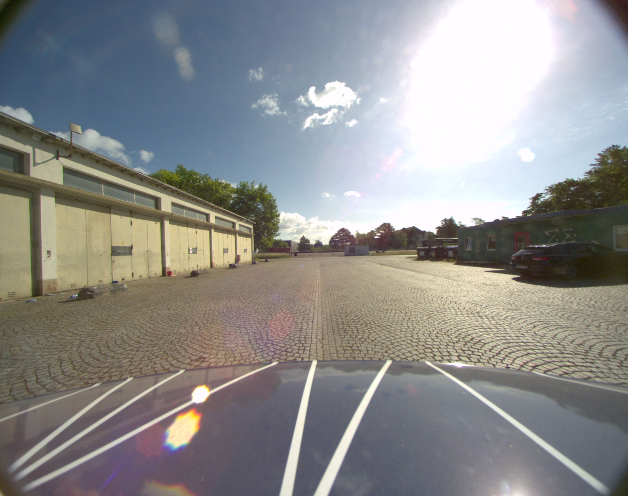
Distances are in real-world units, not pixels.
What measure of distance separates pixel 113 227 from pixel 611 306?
59.4 ft

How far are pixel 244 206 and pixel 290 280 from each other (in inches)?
1007

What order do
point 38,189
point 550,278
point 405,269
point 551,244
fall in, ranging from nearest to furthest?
point 38,189 → point 550,278 → point 551,244 → point 405,269

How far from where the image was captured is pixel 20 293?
23.3ft

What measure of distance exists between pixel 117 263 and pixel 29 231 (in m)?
3.41

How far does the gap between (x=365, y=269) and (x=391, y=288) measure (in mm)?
8537

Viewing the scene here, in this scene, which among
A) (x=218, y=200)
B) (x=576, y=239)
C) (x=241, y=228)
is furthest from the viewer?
(x=218, y=200)

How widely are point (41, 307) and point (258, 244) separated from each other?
27860 mm

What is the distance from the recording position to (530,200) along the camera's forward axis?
32898mm

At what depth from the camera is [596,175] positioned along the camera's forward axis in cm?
2742

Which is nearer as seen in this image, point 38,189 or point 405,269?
point 38,189

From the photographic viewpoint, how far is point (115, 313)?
592cm

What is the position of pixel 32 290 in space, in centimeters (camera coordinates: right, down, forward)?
(-948, 134, 739)

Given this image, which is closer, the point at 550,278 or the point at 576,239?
the point at 550,278

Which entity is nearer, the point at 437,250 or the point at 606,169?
the point at 437,250

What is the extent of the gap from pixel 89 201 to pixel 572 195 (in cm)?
4790

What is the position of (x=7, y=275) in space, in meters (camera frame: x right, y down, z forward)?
(-9.51, 0.77, 6.81)

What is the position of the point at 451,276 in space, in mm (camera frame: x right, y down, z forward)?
(7626, 1481, 12304)

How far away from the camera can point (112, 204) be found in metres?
10.0

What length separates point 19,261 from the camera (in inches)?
279

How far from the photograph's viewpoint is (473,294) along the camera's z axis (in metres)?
7.66

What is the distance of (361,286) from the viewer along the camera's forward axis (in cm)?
976

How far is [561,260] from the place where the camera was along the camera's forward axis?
8.65m
